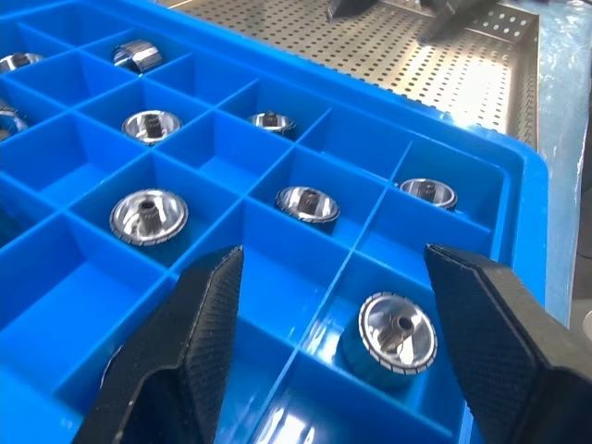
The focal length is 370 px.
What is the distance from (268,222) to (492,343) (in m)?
0.12

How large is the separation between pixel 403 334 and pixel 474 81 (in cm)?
37.1

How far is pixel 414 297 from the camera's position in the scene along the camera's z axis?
0.15 meters

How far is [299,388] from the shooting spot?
142 millimetres

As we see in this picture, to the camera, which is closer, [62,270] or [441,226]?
[62,270]

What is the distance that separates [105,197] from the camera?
0.17 meters

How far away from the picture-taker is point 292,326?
167 millimetres

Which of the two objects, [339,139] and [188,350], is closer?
[188,350]

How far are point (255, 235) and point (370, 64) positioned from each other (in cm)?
29.9

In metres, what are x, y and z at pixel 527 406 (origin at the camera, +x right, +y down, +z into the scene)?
(0.040, 0.031, 0.062)

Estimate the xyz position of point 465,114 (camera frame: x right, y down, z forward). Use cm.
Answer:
(16.6, -10.8, 35.5)

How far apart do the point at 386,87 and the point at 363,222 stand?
0.21 m

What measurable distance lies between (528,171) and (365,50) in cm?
29.6

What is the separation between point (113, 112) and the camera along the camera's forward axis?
218mm

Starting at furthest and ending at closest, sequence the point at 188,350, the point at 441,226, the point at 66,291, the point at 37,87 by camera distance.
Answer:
the point at 37,87 → the point at 441,226 → the point at 66,291 → the point at 188,350

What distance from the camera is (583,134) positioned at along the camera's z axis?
14.31 inches

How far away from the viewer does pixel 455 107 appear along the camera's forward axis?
361 millimetres

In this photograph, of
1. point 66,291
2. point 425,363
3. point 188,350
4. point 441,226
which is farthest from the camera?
point 441,226

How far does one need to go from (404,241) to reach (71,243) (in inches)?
6.55

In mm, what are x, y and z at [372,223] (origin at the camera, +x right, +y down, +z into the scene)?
(41, 0, 199)

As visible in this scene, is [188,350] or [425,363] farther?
[425,363]

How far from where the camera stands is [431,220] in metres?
0.19

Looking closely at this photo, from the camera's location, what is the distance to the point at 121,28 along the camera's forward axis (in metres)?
0.27
